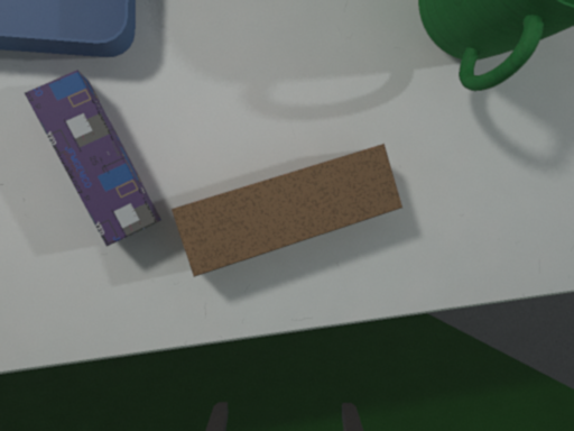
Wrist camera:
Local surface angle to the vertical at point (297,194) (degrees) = 90°
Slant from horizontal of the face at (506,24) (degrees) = 88°
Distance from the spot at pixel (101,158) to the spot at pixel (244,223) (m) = 0.095 metres
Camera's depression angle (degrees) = 80°
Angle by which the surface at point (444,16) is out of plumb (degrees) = 5°
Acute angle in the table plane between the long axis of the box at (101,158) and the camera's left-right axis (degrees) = 64°
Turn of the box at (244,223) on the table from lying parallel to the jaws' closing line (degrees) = 18°
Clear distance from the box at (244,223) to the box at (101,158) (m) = 0.011 metres
